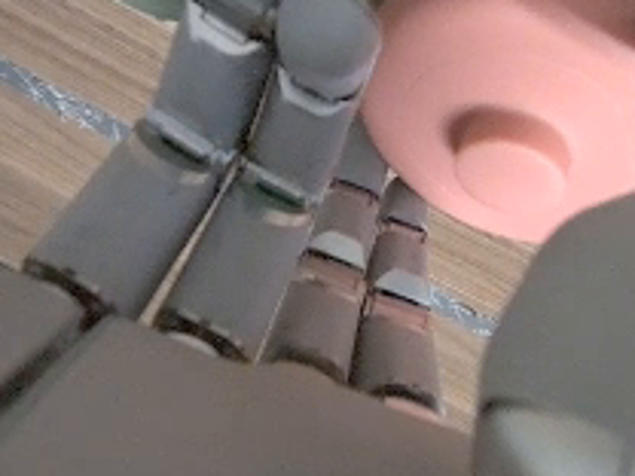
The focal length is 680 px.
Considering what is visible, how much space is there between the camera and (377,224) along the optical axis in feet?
0.516

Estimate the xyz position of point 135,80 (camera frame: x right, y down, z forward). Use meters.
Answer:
(-0.060, -0.049, 0.232)

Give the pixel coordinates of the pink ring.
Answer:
(514, 86)

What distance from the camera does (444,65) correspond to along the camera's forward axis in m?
0.133

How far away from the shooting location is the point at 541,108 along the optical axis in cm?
13.0

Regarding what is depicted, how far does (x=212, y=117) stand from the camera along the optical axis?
3.98 inches

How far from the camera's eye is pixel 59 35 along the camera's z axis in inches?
9.06

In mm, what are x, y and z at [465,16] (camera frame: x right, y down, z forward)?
(28, -39, 125)

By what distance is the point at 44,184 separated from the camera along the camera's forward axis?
335 millimetres

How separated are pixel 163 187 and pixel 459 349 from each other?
0.698 feet

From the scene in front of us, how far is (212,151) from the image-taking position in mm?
103

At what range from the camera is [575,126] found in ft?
0.427
